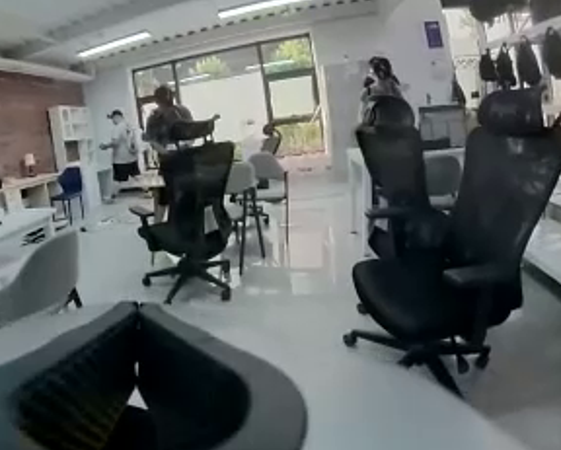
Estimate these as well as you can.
Find the distance between pixel x=236, y=98 and the camera. (in meters) A rough figure will do. Tell me briefly.
4.5 m, roughly.

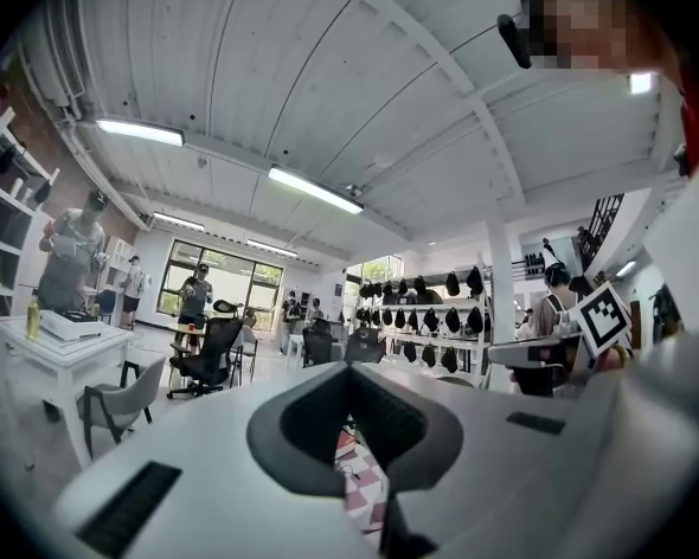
Find the distance between pixel x=361, y=119 and the camera. (in meters) A rough figure will do. Tell me briefly.
1.3 m, roughly.

